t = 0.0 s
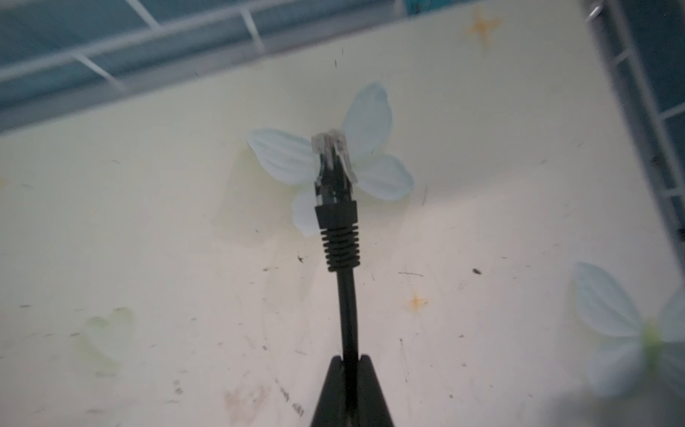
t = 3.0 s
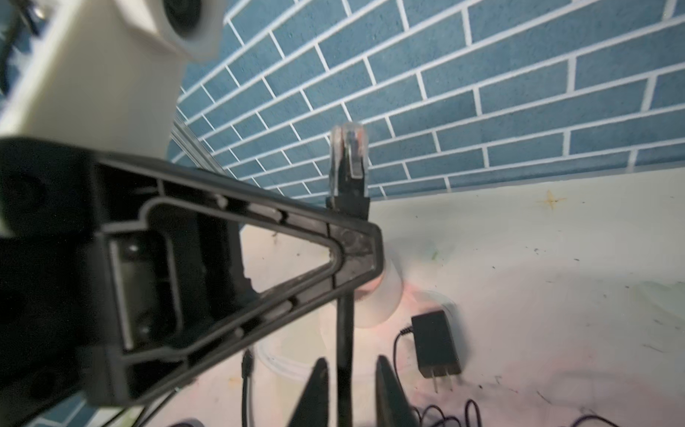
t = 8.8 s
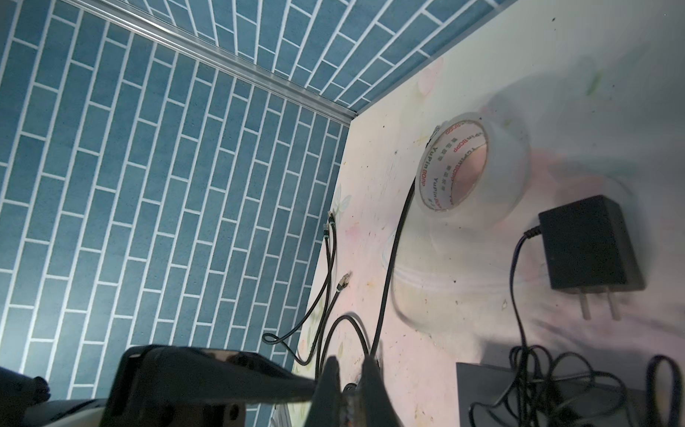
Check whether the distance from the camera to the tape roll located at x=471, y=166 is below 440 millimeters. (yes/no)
Yes.
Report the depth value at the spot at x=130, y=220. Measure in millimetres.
560 millimeters, roughly.
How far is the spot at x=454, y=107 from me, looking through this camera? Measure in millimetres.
Approximately 314 millimeters.
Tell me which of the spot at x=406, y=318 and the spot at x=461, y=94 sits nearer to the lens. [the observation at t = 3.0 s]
It looks like the spot at x=406, y=318 is nearer.
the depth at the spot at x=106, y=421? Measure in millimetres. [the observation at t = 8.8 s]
It's about 88 millimeters away.
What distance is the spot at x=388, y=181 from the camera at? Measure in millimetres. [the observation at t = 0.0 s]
Close to 178 millimeters.
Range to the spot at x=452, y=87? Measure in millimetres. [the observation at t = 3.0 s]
334 millimeters from the camera.
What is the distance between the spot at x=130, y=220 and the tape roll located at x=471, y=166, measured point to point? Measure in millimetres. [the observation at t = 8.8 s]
My estimate is 671 millimeters.
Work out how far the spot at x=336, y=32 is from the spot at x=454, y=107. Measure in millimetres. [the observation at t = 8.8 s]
Somewhere around 257 millimeters.
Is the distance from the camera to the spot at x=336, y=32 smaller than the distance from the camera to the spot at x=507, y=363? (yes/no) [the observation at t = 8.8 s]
No.
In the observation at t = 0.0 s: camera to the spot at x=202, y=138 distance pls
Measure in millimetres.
It's 186 millimeters away.
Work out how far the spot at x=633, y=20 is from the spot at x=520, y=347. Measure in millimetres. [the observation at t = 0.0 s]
I get 250 millimeters.
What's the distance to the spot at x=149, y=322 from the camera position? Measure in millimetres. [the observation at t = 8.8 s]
581 millimeters or so.
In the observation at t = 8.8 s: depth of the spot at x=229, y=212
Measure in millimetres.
Looks like 631 millimeters.
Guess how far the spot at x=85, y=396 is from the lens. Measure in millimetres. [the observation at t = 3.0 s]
Its depth is about 64 millimeters.
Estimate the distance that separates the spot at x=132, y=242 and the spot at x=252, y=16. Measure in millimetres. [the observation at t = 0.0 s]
I get 178 millimeters.
